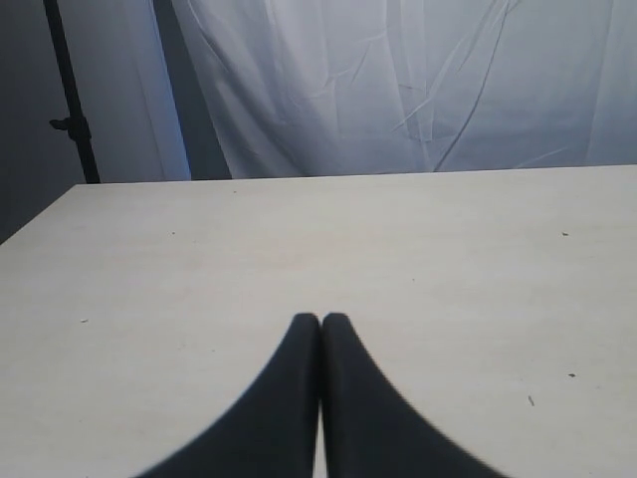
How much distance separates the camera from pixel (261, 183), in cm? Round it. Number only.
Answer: 69
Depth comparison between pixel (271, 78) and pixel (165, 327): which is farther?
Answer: pixel (271, 78)
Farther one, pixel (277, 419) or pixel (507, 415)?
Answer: pixel (507, 415)
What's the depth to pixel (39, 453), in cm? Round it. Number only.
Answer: 32
